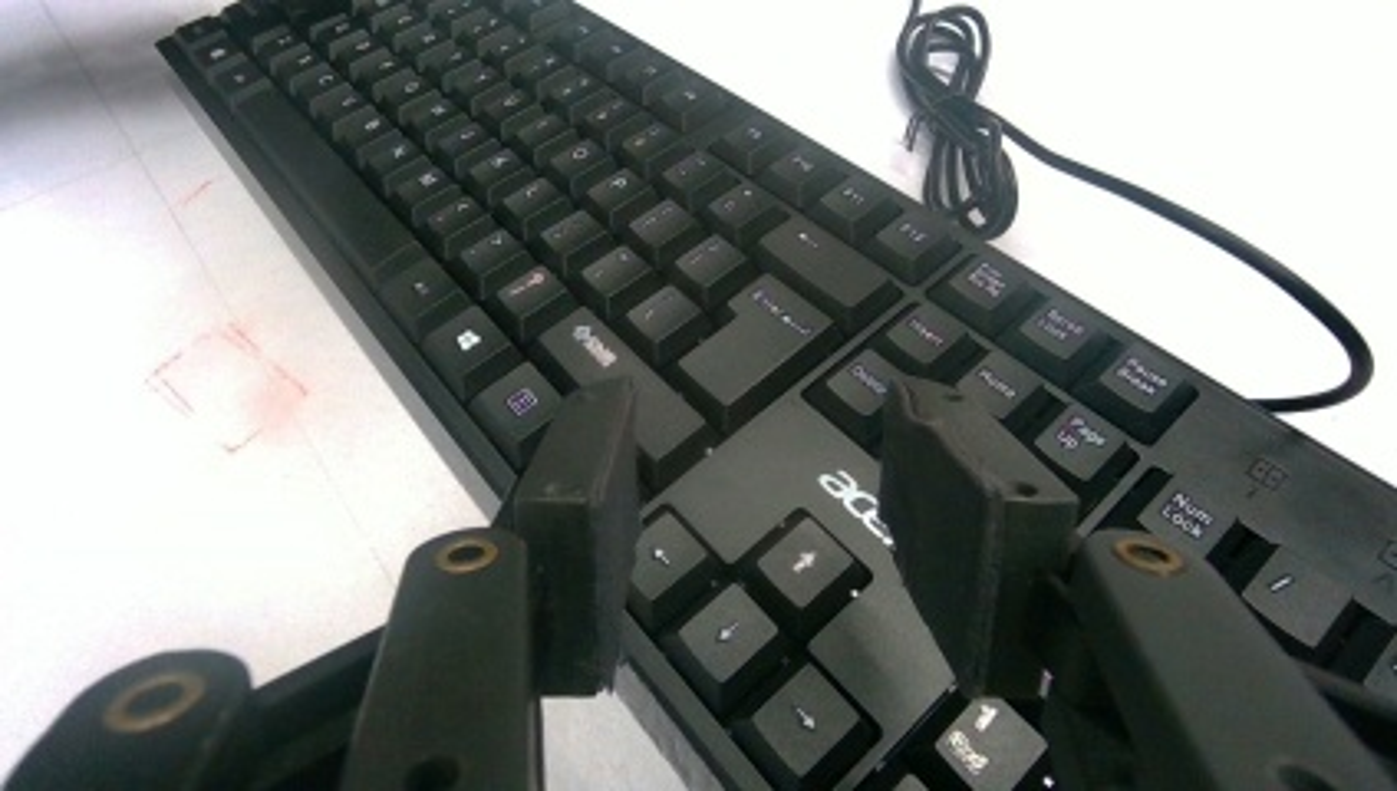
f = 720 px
the arrow keys z-depth = 131 millimetres
width of one of the arrow keys = 17 millimetres
